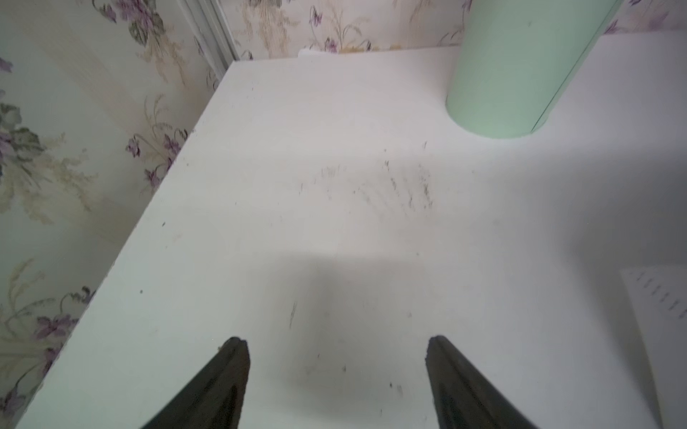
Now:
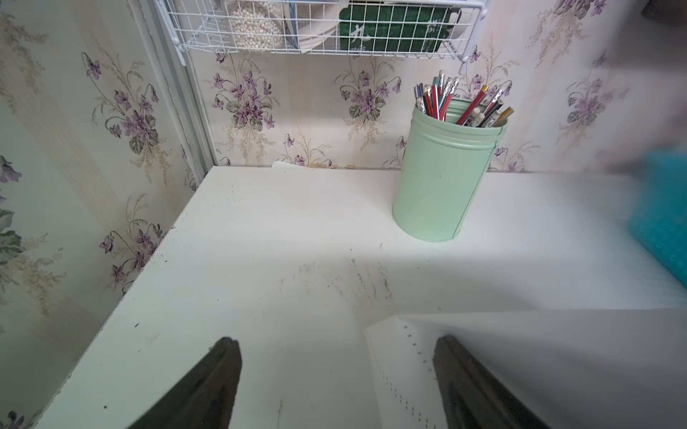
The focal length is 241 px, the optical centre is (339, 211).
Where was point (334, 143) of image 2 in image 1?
[374, 13]
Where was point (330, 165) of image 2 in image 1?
[368, 49]
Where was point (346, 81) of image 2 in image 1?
out of view
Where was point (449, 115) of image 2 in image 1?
out of view
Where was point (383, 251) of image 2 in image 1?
[427, 151]
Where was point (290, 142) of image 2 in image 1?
[317, 19]
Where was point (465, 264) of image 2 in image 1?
[545, 168]
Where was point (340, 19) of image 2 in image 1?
out of view
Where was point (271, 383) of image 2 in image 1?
[285, 287]
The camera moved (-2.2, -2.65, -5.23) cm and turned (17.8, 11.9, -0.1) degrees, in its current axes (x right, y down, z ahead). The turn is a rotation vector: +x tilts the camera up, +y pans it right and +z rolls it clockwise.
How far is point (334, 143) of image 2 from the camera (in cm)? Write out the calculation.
In image 1: (374, 13)
Lens distortion: small, but non-square pixels can throw off triangulation
Estimated depth ≈ 49.5 cm
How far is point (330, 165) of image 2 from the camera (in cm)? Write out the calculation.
In image 1: (368, 49)
Lens distortion: small, but non-square pixels can throw off triangulation
Estimated depth ≈ 52.1 cm
